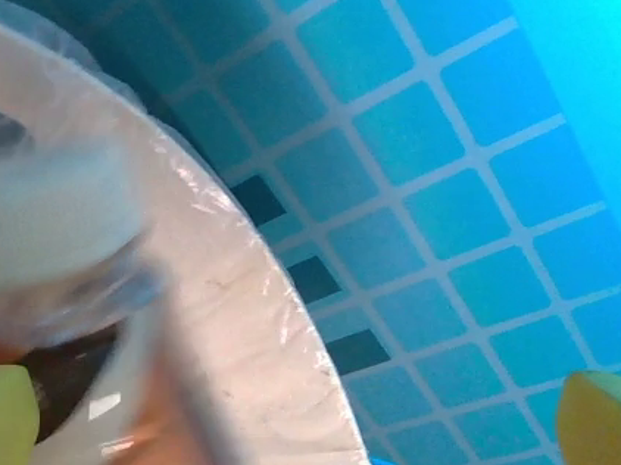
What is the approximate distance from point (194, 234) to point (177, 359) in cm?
5.6

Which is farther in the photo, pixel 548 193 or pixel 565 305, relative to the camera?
pixel 565 305

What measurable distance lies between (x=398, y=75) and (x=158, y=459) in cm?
16.8

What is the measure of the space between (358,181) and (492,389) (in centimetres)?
11.7

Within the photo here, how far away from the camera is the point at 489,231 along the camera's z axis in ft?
0.73

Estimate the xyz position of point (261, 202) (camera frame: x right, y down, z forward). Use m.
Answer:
(-0.020, -0.013, 0.233)

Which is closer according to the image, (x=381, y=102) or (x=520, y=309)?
(x=381, y=102)

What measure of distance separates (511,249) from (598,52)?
0.257 feet

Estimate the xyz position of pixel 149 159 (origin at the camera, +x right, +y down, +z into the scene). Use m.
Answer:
(-0.050, -0.023, 0.174)

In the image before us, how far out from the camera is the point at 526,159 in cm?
20.4

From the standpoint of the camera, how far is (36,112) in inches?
6.07

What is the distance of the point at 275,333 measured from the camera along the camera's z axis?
20.7 cm

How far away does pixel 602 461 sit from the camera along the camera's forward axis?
0.09 meters

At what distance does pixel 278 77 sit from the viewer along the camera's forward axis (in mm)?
203

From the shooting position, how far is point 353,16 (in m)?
0.19

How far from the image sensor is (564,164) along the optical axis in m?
0.20

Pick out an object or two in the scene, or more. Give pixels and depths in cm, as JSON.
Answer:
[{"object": "white cap", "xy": [52, 240], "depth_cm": 18.5}]

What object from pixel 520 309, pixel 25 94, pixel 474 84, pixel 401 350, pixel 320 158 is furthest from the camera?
pixel 401 350
